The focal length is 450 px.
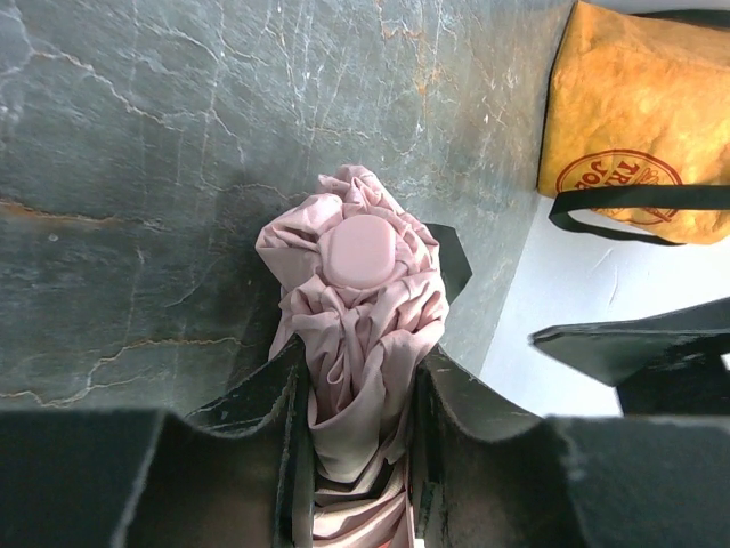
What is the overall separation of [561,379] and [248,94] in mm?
776

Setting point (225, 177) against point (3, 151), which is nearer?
point (3, 151)

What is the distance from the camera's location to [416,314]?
0.341ft

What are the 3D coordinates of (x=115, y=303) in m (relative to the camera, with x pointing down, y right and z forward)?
(0.007, -0.061, 0.105)

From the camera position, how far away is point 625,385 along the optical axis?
22.3 centimetres

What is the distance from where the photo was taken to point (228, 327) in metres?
0.14

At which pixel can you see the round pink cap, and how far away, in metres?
(362, 249), 0.103 metres

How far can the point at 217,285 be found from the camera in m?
0.13

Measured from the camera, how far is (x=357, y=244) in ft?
0.34

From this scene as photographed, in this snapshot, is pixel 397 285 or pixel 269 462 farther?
pixel 397 285

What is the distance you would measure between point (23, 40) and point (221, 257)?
0.223 feet

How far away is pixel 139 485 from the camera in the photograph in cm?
3.3

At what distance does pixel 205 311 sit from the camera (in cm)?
13.3

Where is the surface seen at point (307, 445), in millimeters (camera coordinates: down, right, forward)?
(36, -14, 94)

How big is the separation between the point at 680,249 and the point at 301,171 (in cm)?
79.9

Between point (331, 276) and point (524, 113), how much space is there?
0.42 m

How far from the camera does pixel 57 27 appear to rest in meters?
0.08

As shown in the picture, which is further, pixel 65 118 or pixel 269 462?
pixel 65 118
